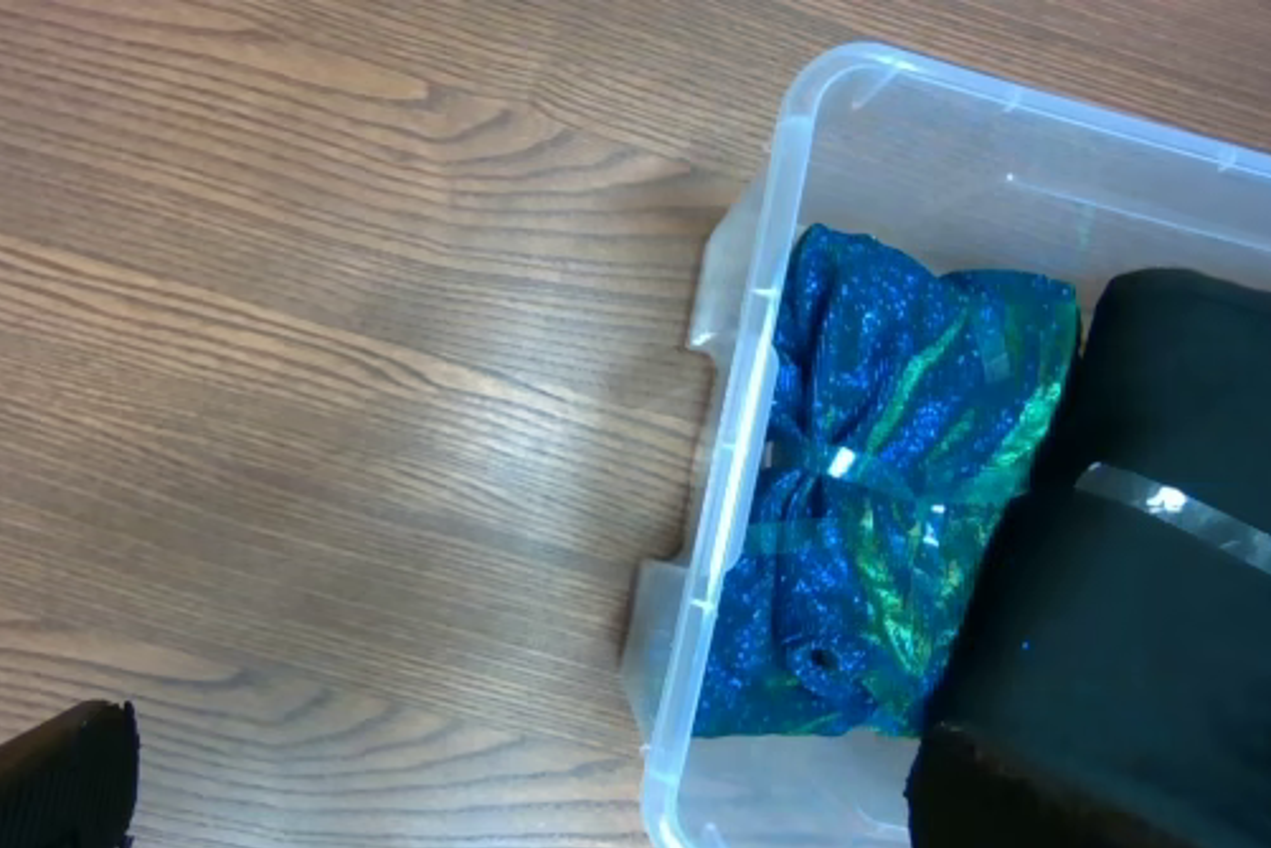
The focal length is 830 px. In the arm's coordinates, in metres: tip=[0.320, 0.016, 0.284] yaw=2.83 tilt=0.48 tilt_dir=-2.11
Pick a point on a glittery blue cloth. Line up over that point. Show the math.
Glittery blue cloth: at (924, 356)
Going straight down, the gripper lands at: (455, 536)
Error right in the image ≈ 0.184 m
Error up in the image ≈ 0.077 m
Image right, in the arm's axes = (cos(yaw), sin(yaw)) = (cos(2.83), sin(2.83)) = (-0.952, 0.307)
Image up, in the arm's axes = (-sin(yaw), cos(yaw)) = (-0.307, -0.952)
Move = error right · image right + error up · image up = 0.184 · (-0.952, 0.307) + 0.077 · (-0.307, -0.952) = (-0.199, -0.017) m
New position = tip + move = (0.320, 0.016) + (-0.199, -0.017) = (0.121, -0.001) m
Length of the move = √((-0.199)² + (-0.017)²) = 0.200 m
Already lined up (within 0.02 m)? 0.200 ≥ 0.02, so no
